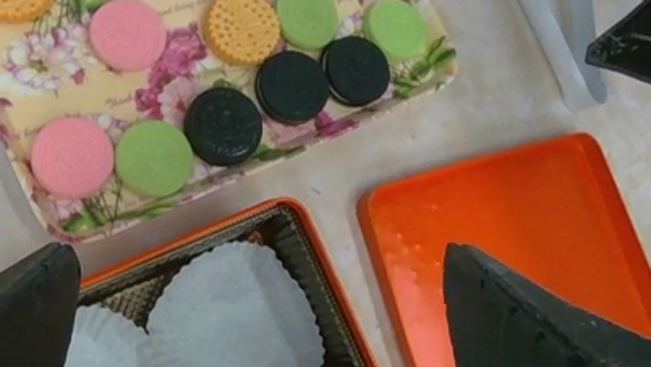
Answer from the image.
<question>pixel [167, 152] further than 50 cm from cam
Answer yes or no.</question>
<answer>No</answer>
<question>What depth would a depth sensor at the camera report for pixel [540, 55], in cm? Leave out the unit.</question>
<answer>54.2</answer>
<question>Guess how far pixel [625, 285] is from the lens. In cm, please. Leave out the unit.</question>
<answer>52.2</answer>
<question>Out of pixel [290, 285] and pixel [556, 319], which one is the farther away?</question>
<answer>pixel [290, 285]</answer>
